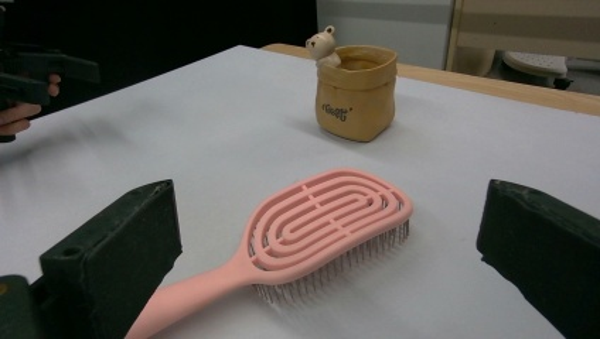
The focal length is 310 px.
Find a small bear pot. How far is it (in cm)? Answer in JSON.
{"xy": [355, 105], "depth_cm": 29.1}
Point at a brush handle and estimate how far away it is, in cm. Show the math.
Location: (181, 298)
Opposite edges: (176, 282), (192, 312)
Size in the image = √((192 - 176)² + (312 - 282)²) = 34 px
Actual size ≈ 1.9 cm
Distance from the camera = focal length × actual size / size in the image = 310 × 1.9 / 34 = 17.3 cm
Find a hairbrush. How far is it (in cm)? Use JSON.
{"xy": [340, 213], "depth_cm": 19.4}
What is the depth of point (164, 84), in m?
0.55
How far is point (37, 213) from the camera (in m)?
0.29
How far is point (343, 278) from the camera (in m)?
0.20
